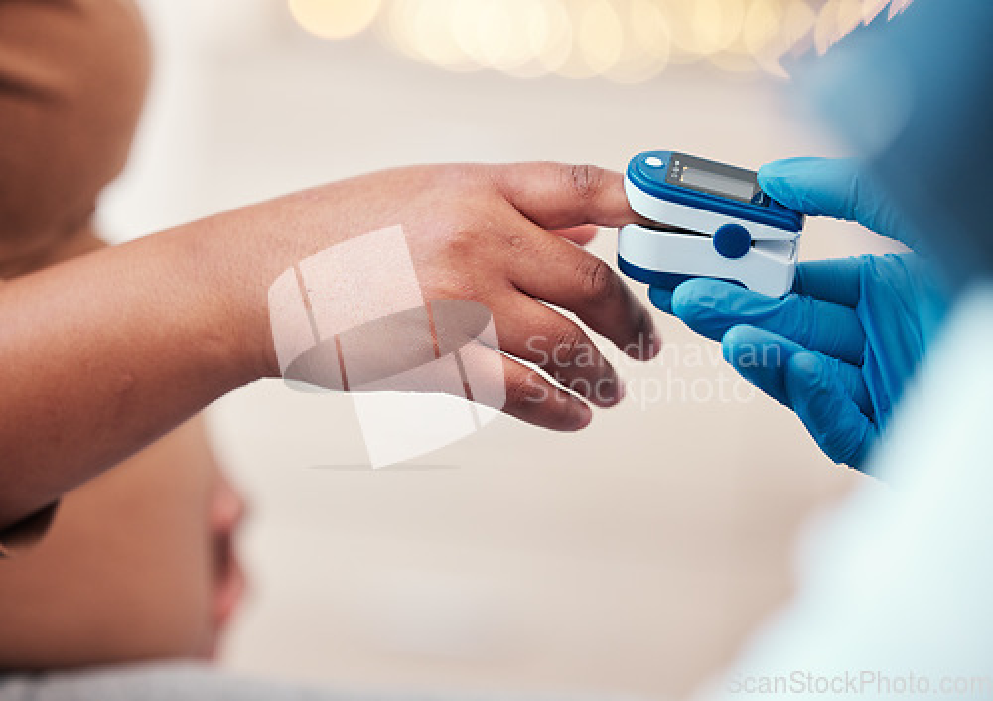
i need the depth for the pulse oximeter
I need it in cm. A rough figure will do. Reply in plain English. In this image, the depth of the pulse oximeter is roughly 45 cm.
